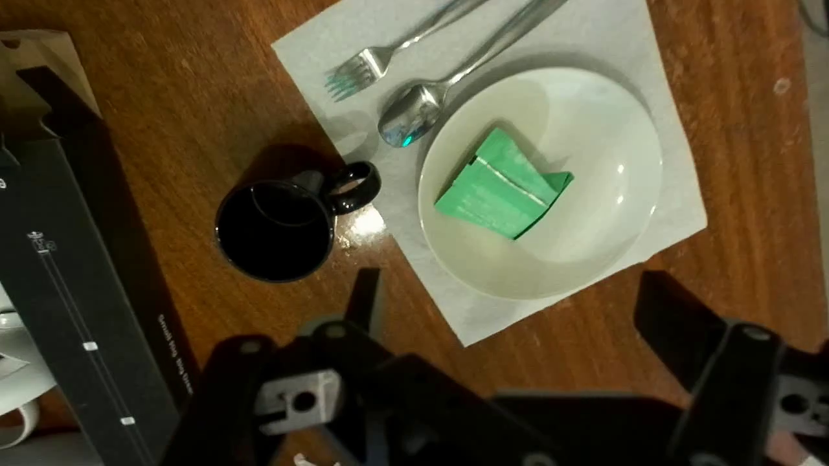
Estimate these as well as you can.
* **the white plate breadth (cm):** 21.7
* **straight-line distance the black cup near column 280, row 208 to the spoon near column 410, row 117 (cm):** 14.0
* **the black cup depth value (cm):** 41.9
* **distance the white plate near column 577, row 122 to the paper placemat near column 597, row 37 (cm):** 6.9
